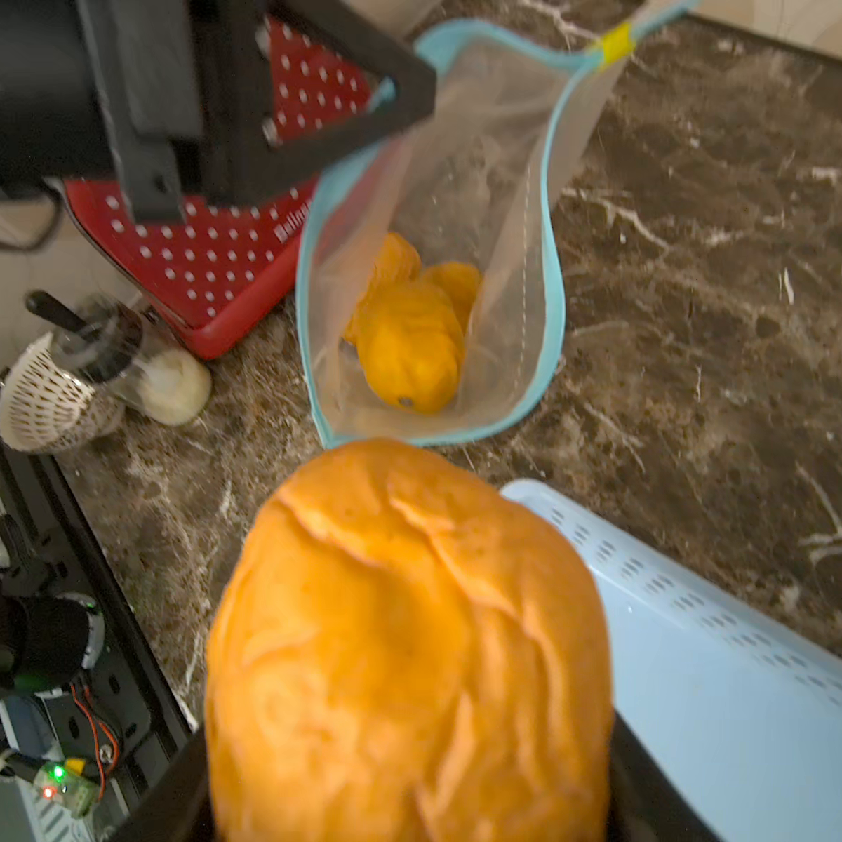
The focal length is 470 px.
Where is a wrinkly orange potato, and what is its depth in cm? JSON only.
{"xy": [410, 640], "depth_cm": 6.5}
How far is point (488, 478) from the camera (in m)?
0.34
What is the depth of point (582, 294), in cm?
37.6
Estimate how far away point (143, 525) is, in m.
0.41
